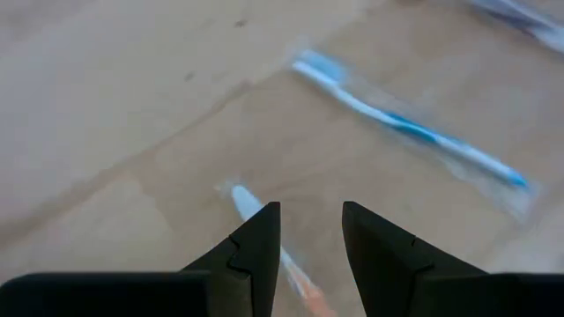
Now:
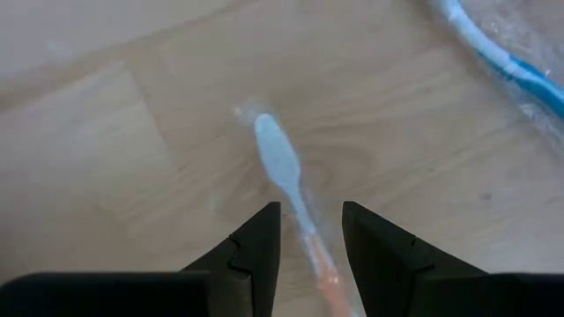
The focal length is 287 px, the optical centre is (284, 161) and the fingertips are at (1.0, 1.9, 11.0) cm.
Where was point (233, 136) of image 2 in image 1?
[217, 206]
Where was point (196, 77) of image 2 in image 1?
[183, 171]
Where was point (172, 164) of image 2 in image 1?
[173, 236]
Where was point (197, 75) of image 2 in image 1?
[184, 169]
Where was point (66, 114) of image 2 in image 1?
[88, 218]
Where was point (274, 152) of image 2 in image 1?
[250, 211]
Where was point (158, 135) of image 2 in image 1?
[160, 217]
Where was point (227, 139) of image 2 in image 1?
[213, 208]
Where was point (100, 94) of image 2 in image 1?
[114, 197]
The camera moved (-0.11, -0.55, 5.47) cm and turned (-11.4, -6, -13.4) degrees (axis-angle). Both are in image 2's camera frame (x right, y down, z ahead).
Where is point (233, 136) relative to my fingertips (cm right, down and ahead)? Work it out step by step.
Same point in image 1: (217, 206)
Lens distortion: small, but the point shifts too little to triangulate reliably
Depth ≈ 13.2 cm
Right of the camera = (x − centre x) × depth / focal length = (233 − 284) × 13.2 / 287 = -2.3 cm
Down from the camera = (y − centre y) × depth / focal length = (136 − 161) × 13.2 / 287 = -1.1 cm
From the fingertips = (right, down, depth) − fingertips = (-2.3, -1.1, 13.2) − (1.0, 1.9, 11.0) = (-3.3, -3.0, 2.2) cm
Between the fingers? no
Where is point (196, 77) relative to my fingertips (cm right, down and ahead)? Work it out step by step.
Same point in image 1: (183, 171)
Lens distortion: small
With the camera's turn undone = (183, 171) rotated by (11.4, 6, 13.4) degrees = (221, 94)
Parallax in x = 221 − 196 = 25 px
Pixels from centre = 221 − 284 = -63 px
Depth = (focal length × move right − pixels from centre × move ahead) / parallax = (287 × (-0.11) − (-63) × 5.47) / 25 = (-31.57 − (-344.61)) / 25 = 313.04 / 25 = 12.5 cm
Right of the camera = (x − centre x) × depth / focal length = (196 − 284) × 12.5 / 287 = -3.8 cm
Down from the camera = (y − centre y) × depth / focal length = (77 − 161) × 12.5 / 287 = -3.7 cm
From the fingertips = (right, down, depth) − fingertips = (-3.8, -3.7, 12.5) − (1.0, 1.9, 11.0) = (-4.8, -5.6, 1.5) cm
Between the fingers? no
